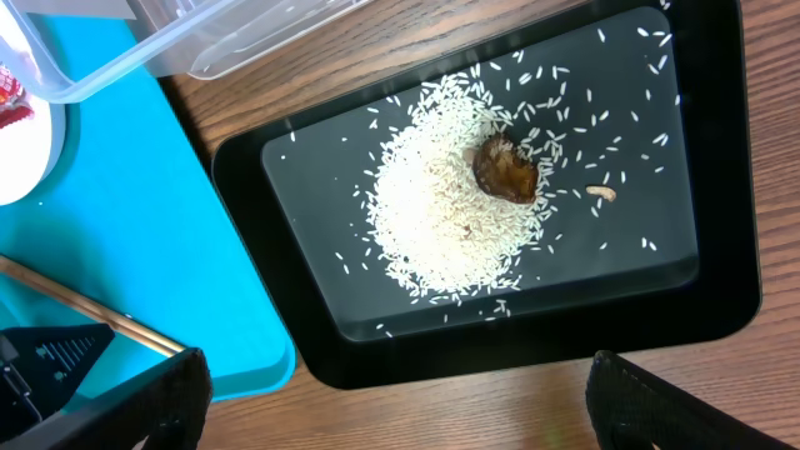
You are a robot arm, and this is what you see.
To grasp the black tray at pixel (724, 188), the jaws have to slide right.
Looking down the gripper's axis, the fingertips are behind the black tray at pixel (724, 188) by 13 cm.
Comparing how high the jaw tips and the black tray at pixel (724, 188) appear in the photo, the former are lower.
